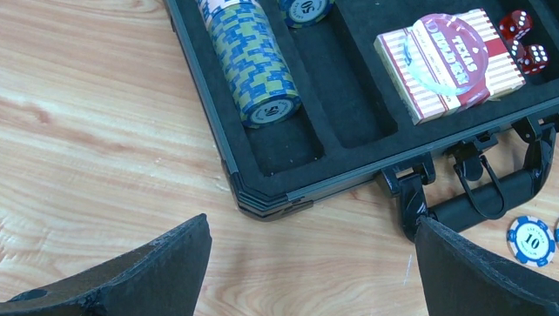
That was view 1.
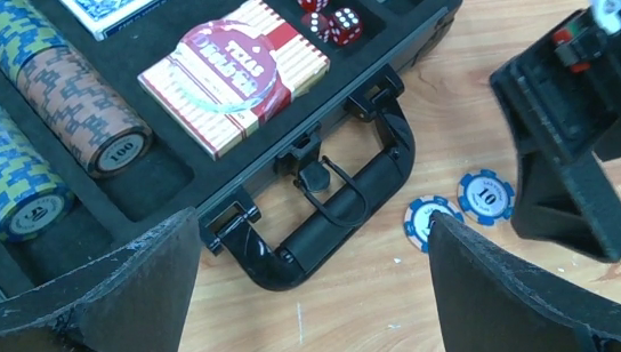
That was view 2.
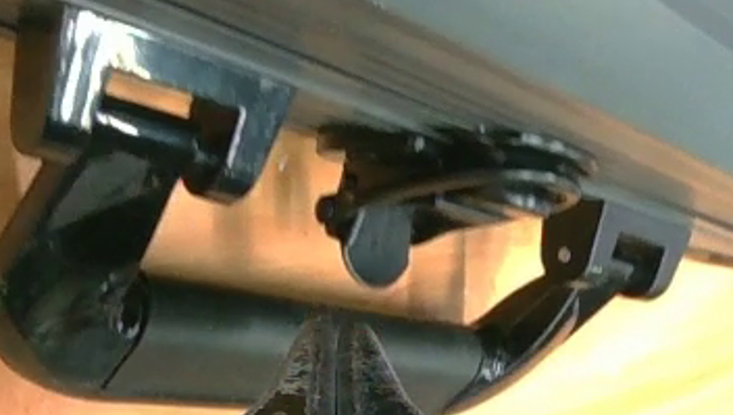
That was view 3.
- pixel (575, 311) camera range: 20.7 cm.
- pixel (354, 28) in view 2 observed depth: 32.0 cm.
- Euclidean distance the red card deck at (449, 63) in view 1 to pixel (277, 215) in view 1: 15.1 cm.
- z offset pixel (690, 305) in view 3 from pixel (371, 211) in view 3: 15.5 cm.
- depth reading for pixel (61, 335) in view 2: 6.8 cm.
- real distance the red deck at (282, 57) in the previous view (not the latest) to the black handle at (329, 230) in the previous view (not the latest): 10.4 cm.
